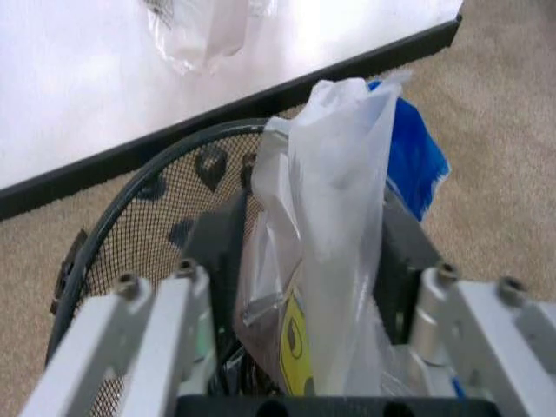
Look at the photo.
distance camera to the spot at (137, 42) - 15 inches.
the spot at (435, 213) depth from viewpoint - 19 inches.
true distance the spot at (49, 168) to the spot at (435, 213) - 26 inches.
farther one between the spot at (175, 92) and the spot at (168, 24) - The spot at (175, 92).
the spot at (49, 168) z distance from camera - 18 inches.
the spot at (439, 107)/the spot at (15, 376) farther from lens - The spot at (439, 107).
